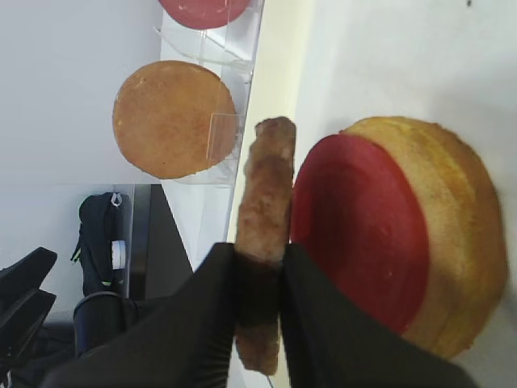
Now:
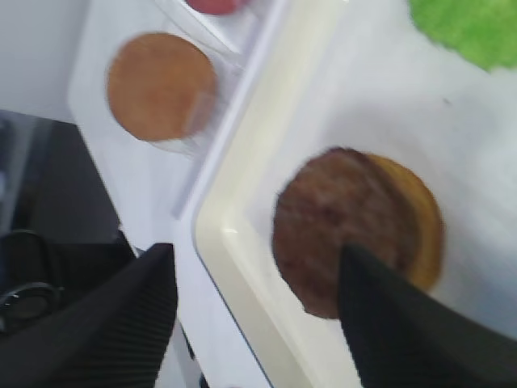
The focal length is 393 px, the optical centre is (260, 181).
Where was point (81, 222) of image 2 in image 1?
[174, 278]
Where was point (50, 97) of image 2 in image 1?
hidden
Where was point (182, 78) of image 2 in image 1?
[189, 103]
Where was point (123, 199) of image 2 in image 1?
[194, 247]
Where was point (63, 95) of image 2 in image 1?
hidden
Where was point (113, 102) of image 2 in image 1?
[123, 145]
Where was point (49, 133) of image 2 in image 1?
[149, 198]
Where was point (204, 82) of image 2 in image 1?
[215, 101]
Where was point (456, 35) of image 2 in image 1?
out of view
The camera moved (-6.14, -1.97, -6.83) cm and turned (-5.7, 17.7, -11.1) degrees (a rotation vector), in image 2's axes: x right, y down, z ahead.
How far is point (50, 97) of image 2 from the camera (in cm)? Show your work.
Same point in image 1: hidden, so can't triangulate
Depth by eye ≈ 74.9 cm
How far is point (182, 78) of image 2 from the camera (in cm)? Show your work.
Same point in image 1: (189, 103)
Lens distortion: small
Without the rotation = (189, 103) rotated by (5.7, -17.7, 11.1) degrees = (72, 24)
Disparity in x = 72 − 182 = -110 px
Pixels from centre = 72 − 260 = -188 px
Depth = (focal length × move right − pixels from centre × move ahead) / disparity = (393 × (-6.14) − (-188) × (-6.83)) / (-110) = (-2413.02 − 1284.04) / (-110) = -3697.06 / (-110) = 33.6 cm
